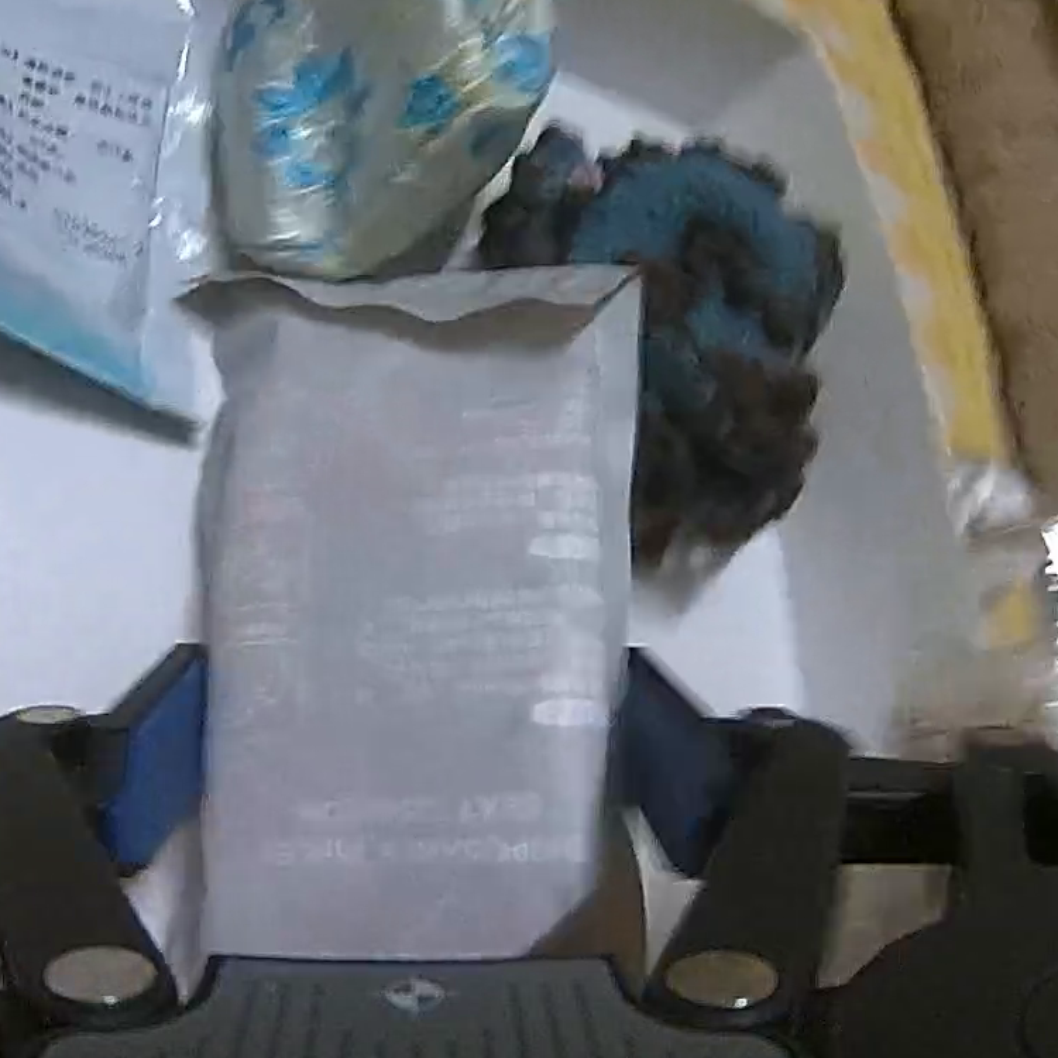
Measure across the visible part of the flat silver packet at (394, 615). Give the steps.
Physical span ≈ 6.0 cm
Edges: (200, 620), (628, 611)
Span in pixels = √((628 - 200)² + (620 - 611)²) = 428 px
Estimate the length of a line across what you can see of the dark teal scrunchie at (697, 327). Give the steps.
Physical span ≈ 8.0 cm
Edges: (607, 151), (790, 507)
Span in pixels = √((790 - 607)² + (507 - 151)²) = 400 px
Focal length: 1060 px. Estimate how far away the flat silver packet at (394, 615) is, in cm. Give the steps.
Distance = focal length × physical span / span in pixels = 1060 × 6.0 / 428 = 14.9 cm
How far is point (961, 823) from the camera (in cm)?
7.7
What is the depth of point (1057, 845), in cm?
7.7
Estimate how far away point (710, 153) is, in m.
0.208
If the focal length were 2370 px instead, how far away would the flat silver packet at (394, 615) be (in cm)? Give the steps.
Distance = focal length × physical span / span in pixels = 2370 × 6.0 / 428 = 33.2 cm
